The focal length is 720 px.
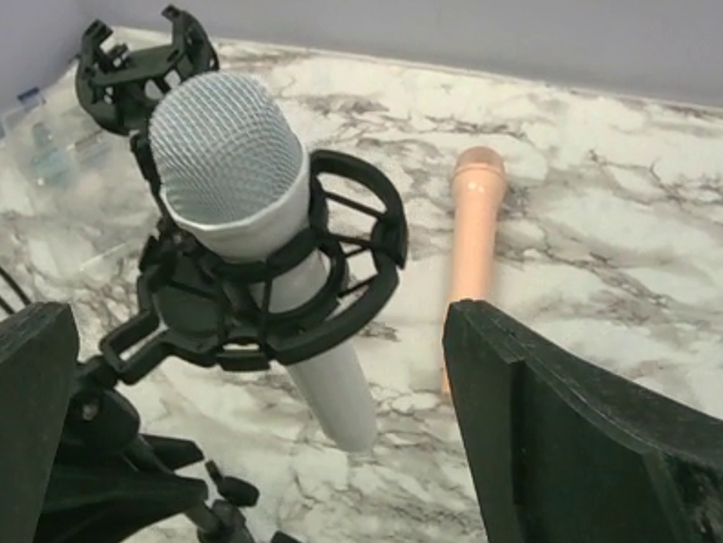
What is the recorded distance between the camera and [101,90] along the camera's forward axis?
49.5 cm

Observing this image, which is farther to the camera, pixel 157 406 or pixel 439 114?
pixel 439 114

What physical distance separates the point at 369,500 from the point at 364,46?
51.1 cm

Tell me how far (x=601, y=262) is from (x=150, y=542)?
0.410 m

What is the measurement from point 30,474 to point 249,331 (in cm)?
15.2

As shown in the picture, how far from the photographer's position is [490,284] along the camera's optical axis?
58.2 cm

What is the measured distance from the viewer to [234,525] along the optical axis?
0.348 m

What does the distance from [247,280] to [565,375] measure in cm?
17.2

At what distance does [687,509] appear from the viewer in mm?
66

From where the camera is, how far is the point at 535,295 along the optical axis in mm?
594

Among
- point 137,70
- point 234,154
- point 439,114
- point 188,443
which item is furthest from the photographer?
point 439,114

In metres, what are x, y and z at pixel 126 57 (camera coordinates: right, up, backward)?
(-0.181, 0.165, -0.528)

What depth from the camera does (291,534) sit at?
1.652 feet

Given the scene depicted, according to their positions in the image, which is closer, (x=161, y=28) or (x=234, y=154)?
(x=234, y=154)

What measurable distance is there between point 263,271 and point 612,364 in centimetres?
37.1

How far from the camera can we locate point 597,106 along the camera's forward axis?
71.1cm

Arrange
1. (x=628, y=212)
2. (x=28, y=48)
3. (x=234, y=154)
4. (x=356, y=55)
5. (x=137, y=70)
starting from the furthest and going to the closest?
1. (x=28, y=48)
2. (x=356, y=55)
3. (x=628, y=212)
4. (x=137, y=70)
5. (x=234, y=154)

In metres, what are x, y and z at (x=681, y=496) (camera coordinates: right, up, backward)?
(0.028, -0.020, -0.067)

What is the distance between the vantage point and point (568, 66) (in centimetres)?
72.8

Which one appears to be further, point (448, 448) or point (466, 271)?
point (466, 271)

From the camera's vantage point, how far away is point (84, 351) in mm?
616

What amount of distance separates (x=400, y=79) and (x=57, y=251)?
15.91 inches

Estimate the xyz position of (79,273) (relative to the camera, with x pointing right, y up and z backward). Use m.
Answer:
(-0.272, -0.002, -0.670)
